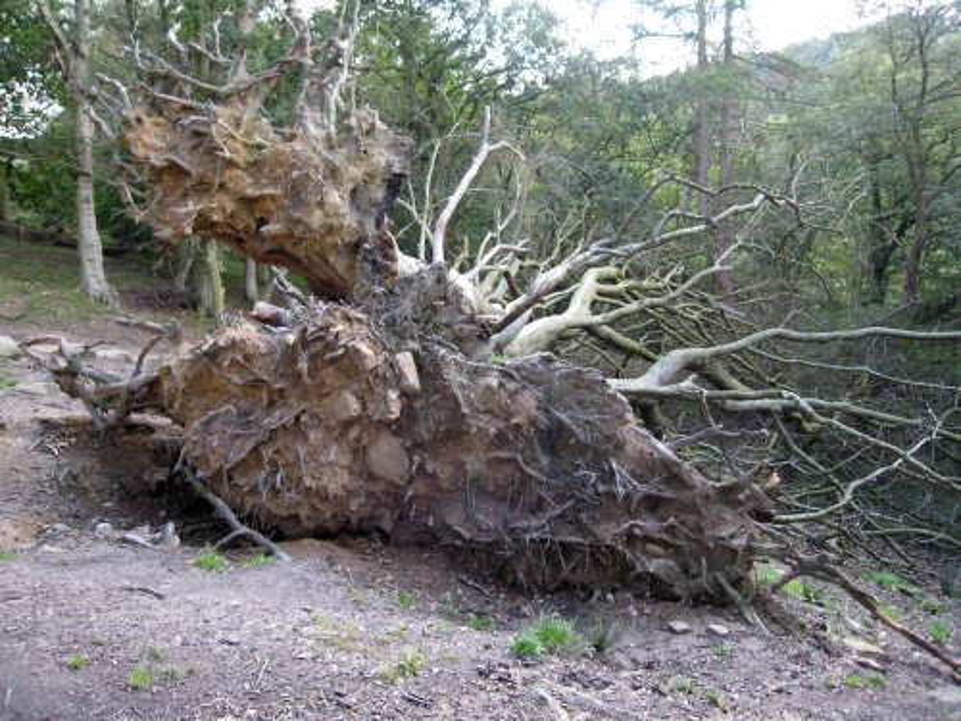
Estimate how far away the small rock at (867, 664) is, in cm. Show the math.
Edge pixels: (853, 658), (884, 668)
True size ≈ 18.0 cm
Size in pixels = √((884 − 853)² + (668 − 658)²) = 33 px
Focal length ≈ 850 px
Depth = focal length × true size ÷ size in pixels = 850 × 18.0 ÷ 33 = 463.6 cm
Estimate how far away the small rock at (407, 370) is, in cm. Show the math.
Edge pixels: (402, 351), (412, 394)
True size ≈ 28.7 cm
Size in pixels = √((412 − 402)² + (394 − 351)²) = 44 px
Depth = focal length × true size ÷ size in pixels = 850 × 28.7 ÷ 44 = 554.4 cm
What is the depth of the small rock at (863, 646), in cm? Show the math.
Edge pixels: (842, 640), (884, 653)
True size ≈ 26.6 cm
Size in pixels = √((884 − 842)² + (653 − 640)²) = 44 px
Depth = focal length × true size ÷ size in pixels = 850 × 26.6 ÷ 44 = 513.9 cm
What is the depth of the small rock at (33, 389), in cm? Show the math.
Edge pixels: (15, 389), (48, 389)
True size ≈ 31.1 cm
Size in pixels = 48 − 15 = 33 px
Depth = focal length × true size ÷ size in pixels = 850 × 31.1 ÷ 33 = 801.1 cm
